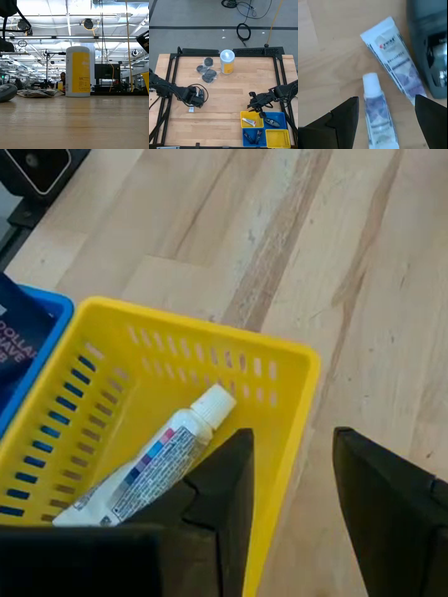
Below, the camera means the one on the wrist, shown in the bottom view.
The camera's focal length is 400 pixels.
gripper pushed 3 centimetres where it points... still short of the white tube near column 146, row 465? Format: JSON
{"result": true}
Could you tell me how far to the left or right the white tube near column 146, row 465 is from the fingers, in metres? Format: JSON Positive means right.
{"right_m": -0.060}
